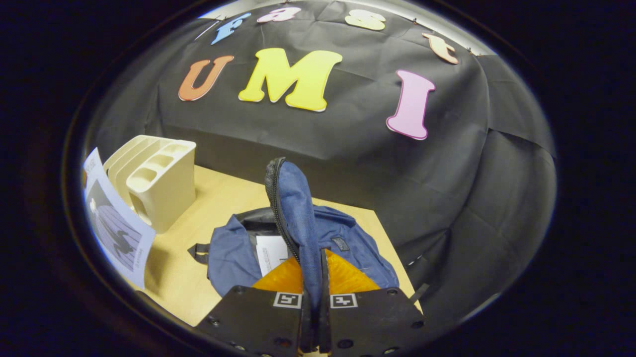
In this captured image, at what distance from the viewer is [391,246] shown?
1.576ft

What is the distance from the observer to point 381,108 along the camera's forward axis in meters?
0.453

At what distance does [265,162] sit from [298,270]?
0.563 metres

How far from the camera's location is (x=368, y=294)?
6.5 centimetres

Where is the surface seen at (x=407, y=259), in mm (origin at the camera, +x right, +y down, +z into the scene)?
(500, 405, 713)

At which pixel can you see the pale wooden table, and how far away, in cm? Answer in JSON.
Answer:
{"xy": [223, 199], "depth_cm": 47.1}

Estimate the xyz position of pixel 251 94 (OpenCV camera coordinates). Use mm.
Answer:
(-249, -437, 492)

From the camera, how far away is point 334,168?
0.582 meters

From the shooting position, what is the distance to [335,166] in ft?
1.892

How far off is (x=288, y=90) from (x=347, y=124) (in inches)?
10.21

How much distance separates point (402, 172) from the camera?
550mm

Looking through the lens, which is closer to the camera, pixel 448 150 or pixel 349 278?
pixel 349 278

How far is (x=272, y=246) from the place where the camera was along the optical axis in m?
0.324

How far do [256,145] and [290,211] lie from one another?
53.5 cm

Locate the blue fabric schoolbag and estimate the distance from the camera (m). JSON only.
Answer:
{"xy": [343, 248], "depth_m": 0.345}

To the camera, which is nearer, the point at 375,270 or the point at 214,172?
the point at 375,270

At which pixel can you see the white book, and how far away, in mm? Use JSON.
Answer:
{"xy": [271, 253], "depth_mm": 307}

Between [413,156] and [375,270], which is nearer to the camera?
[375,270]

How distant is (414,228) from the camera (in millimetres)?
634

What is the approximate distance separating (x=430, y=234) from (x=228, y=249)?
2.670 ft
